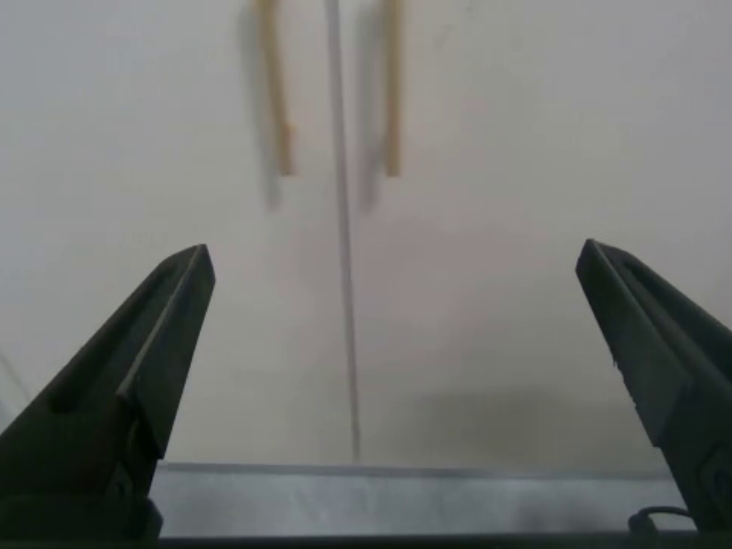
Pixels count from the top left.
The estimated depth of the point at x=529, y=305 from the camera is 0.481 m.
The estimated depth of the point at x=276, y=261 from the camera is 0.442 m.
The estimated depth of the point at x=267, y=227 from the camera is 0.419 m.
